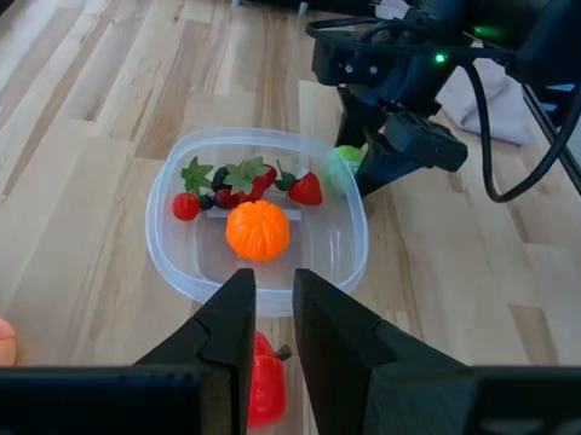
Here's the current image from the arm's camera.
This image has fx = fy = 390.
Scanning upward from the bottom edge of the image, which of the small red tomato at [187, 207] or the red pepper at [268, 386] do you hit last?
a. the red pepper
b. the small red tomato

b

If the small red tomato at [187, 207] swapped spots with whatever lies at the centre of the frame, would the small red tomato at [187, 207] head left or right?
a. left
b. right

b

